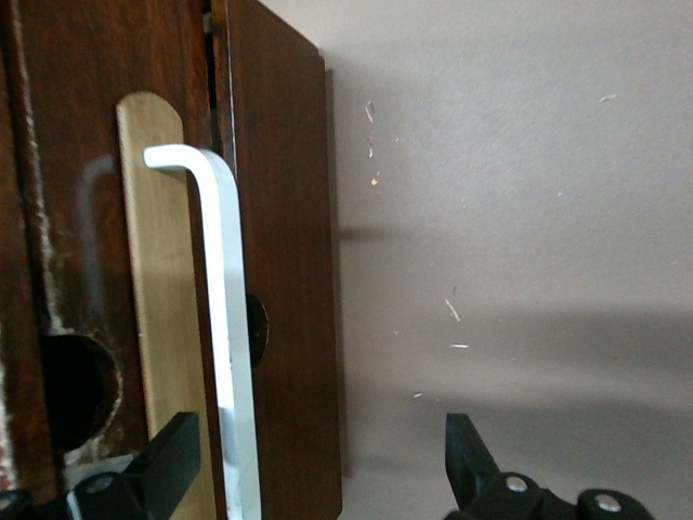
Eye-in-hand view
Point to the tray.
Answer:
can't see any tray
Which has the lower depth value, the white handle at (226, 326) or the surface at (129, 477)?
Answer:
surface at (129, 477)
